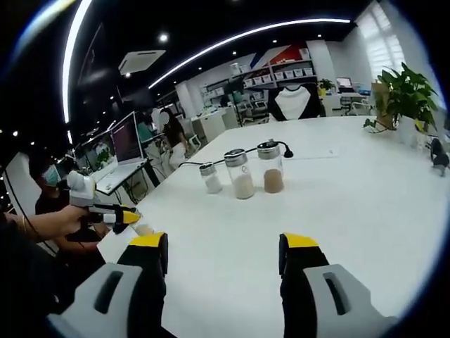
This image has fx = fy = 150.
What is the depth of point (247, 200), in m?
0.375
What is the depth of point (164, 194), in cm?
54.1
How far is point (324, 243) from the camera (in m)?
0.190
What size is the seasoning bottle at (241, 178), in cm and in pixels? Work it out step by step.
Real span ≈ 12.9 cm
Opposite edges: (233, 150), (247, 198)
Apparent span = sqrt((247 - 233)^2 + (198 - 150)^2) = 50 px
